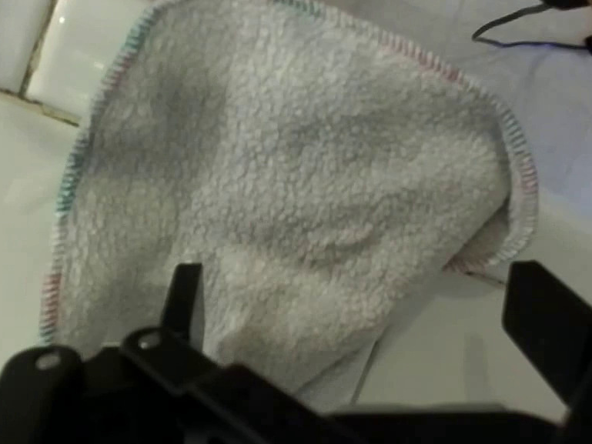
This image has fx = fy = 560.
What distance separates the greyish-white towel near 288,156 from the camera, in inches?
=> Around 6.6in.
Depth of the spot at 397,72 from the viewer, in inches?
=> Approximately 6.8in.
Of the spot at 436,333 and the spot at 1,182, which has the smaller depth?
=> The nearer one is the spot at 1,182.
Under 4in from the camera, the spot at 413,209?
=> no
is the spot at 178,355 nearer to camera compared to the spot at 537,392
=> yes
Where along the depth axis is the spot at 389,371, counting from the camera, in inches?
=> I'd estimate 8.4in.
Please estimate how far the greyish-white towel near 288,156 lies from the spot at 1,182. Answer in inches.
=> Best guess: 3.2in.
